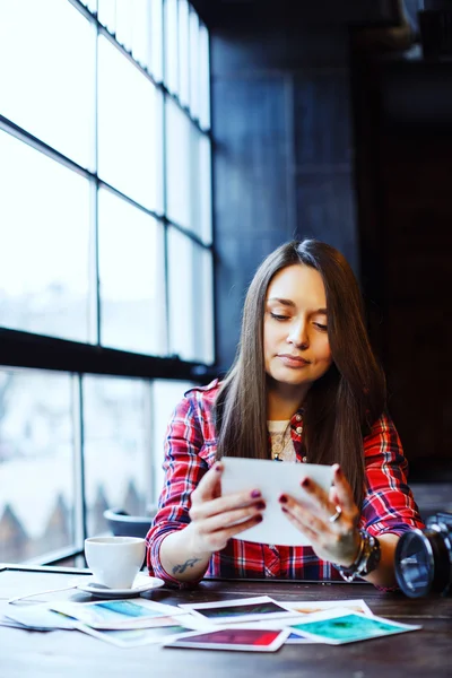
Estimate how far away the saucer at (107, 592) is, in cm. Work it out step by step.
Opposite edges: (77, 589), (163, 581)
Actual span ≈ 14.3 cm
Apparent span = √((163 − 77)² + (589 − 581)²) = 86 px
Focal length ≈ 860 px
Distance = focal length × actual span ÷ apparent span = 860 × 14.3 ÷ 86 = 143.0 cm
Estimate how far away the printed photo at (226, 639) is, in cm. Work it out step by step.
Opposite edges: (175, 638), (285, 642)
Actual span ≈ 14.8 cm
Apparent span = √((285 − 175)² + (642 − 638)²) = 110 px
Distance = focal length × actual span ÷ apparent span = 860 × 14.8 ÷ 110 = 115.7 cm
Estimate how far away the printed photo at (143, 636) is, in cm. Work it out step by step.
Opposite edges: (78, 629), (193, 629)
Actual span ≈ 15.9 cm
Apparent span = 193 − 78 = 115 px
Distance = focal length × actual span ÷ apparent span = 860 × 15.9 ÷ 115 = 118.9 cm
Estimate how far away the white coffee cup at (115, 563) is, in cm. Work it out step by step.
Opposite edges: (85, 555), (145, 555)
Actual span ≈ 9.9 cm
Apparent span = 145 − 85 = 60 px
Distance = focal length × actual span ÷ apparent span = 860 × 9.9 ÷ 60 = 141.9 cm
